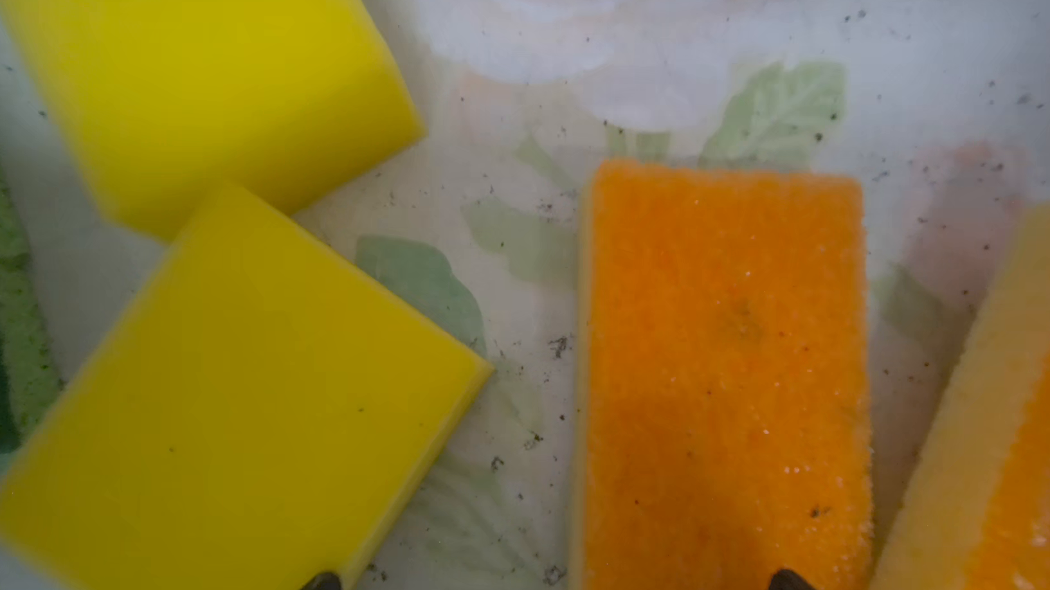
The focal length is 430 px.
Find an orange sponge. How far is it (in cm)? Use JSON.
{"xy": [721, 488], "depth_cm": 9.9}
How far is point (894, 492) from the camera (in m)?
0.121
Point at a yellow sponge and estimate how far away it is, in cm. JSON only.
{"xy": [202, 84], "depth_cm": 9.3}
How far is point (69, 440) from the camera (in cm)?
9.2
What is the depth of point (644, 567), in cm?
9.7
